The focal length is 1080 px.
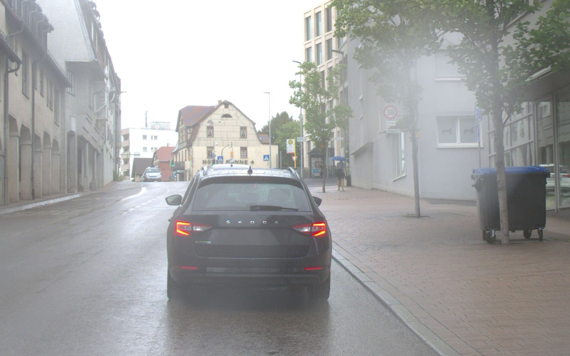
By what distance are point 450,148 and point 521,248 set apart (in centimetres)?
2637

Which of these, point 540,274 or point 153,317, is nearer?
point 153,317

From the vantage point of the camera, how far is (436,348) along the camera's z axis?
9.08 meters

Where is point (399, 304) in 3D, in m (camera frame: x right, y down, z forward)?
(1.23, 1.35, 11.60)

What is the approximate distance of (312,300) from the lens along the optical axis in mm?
10608

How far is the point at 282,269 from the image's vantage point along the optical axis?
420 inches

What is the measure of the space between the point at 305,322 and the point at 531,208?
9354 millimetres

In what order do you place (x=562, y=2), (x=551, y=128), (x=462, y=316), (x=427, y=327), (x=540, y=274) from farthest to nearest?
(x=551, y=128), (x=562, y=2), (x=540, y=274), (x=462, y=316), (x=427, y=327)

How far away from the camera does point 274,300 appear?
34.9 feet

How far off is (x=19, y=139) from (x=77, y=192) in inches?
587

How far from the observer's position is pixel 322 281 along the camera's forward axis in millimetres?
10722

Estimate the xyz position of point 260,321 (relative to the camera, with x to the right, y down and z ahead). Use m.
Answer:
(-0.24, 1.40, 10.58)

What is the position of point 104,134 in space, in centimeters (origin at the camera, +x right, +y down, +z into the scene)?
(-1159, -276, 6954)

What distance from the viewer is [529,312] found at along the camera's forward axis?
10.9 m

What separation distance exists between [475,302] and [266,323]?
249 centimetres

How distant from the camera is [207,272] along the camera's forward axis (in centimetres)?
1061

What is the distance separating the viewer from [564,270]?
549 inches

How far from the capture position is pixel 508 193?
18719mm

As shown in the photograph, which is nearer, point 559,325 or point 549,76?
point 559,325

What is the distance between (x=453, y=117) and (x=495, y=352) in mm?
35853

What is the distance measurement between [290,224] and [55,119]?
149ft

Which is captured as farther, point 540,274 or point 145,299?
point 540,274

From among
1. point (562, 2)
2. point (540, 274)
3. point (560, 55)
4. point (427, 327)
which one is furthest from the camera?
point (562, 2)
